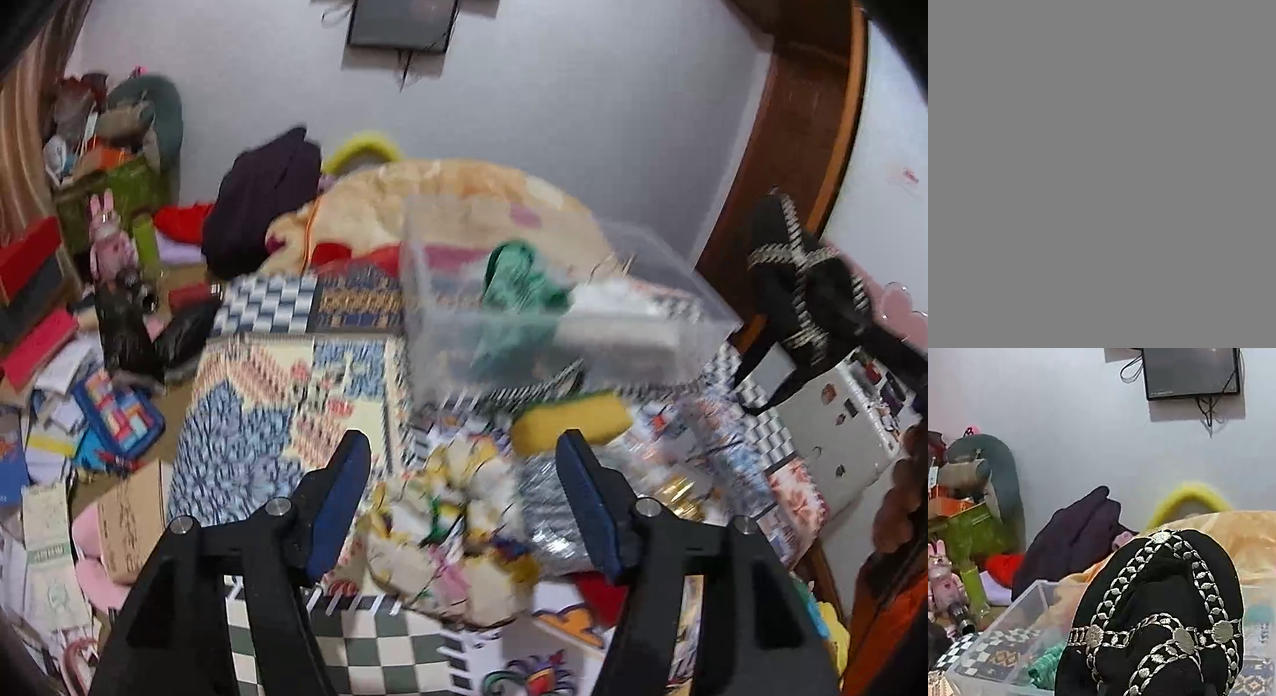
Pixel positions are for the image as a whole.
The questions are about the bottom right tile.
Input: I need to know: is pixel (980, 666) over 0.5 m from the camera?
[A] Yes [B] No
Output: B
